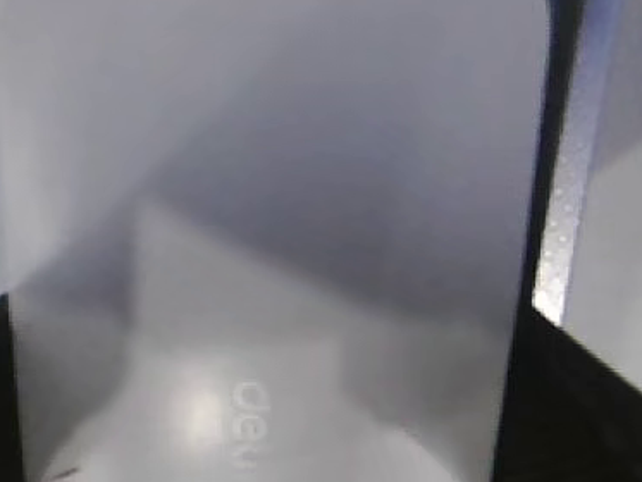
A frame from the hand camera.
The spot at (441, 326) closer than 17 centimeters to the lens? Return a boolean.
True
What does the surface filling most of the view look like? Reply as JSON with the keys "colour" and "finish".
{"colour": "pale grey", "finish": "smooth and slightly shiny"}
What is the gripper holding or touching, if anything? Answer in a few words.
Can't tell from this view
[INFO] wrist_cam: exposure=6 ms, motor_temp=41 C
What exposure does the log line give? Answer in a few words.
6 ms
What distance separates the spot at (265, 252) from the camera? (Unit: cm)
I'd estimate 9.8 centimeters.
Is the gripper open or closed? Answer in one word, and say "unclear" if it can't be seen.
Unclear
